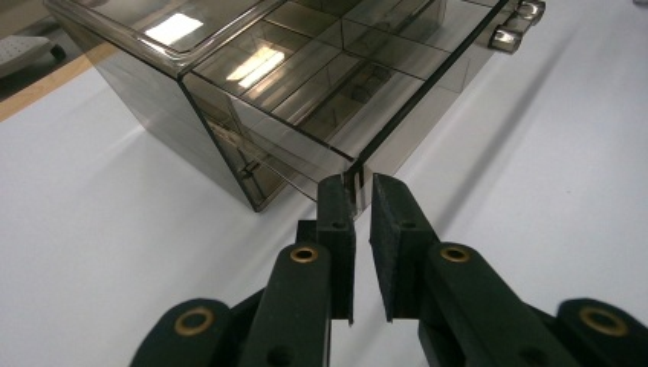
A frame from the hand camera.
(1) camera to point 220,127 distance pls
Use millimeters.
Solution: approx. 142 millimeters
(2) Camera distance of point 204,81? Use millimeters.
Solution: approx. 132 millimeters
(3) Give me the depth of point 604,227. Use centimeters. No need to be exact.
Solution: approx. 18 centimeters
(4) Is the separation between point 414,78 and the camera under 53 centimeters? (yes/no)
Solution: yes
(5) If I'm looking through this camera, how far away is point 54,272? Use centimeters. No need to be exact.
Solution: approx. 20 centimeters
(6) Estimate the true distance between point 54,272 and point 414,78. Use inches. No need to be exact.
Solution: approx. 11 inches
